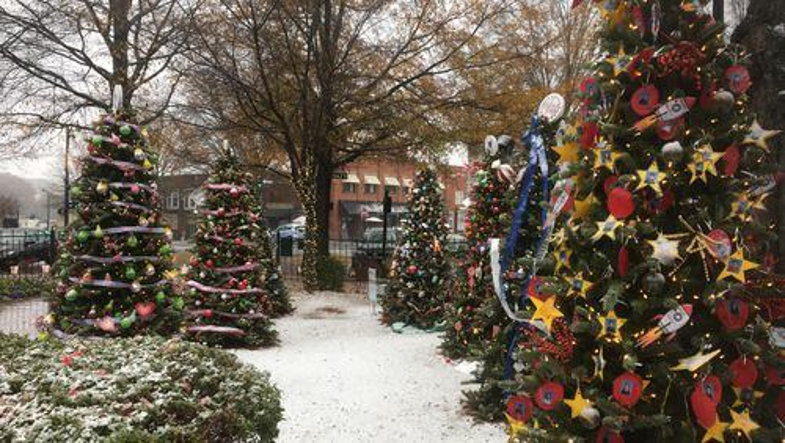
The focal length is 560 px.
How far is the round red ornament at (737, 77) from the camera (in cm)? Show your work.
Endpoints: (737, 64), (737, 94)
Actual span ≈ 16.4 cm
Span in pixels = 94 − 64 = 30 px
Depth = focal length × actual span / span in pixels = 560 × 16.4 / 30 = 306.1 cm
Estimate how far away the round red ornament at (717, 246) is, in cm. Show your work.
Endpoints: (719, 229), (719, 259)
Actual span ≈ 15.8 cm
Span in pixels = 259 − 229 = 30 px
Depth = focal length × actual span / span in pixels = 560 × 15.8 / 30 = 294.9 cm
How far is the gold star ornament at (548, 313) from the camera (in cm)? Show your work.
Endpoints: (547, 297), (547, 331)
Actual span ≈ 19.9 cm
Span in pixels = 331 − 297 = 34 px
Depth = focal length × actual span / span in pixels = 560 × 19.9 / 34 = 327.8 cm
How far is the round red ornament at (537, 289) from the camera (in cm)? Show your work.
Endpoints: (527, 293), (551, 293)
Actual span ≈ 15.9 cm
Span in pixels = 551 − 527 = 24 px
Depth = focal length × actual span / span in pixels = 560 × 15.9 / 24 = 371.0 cm
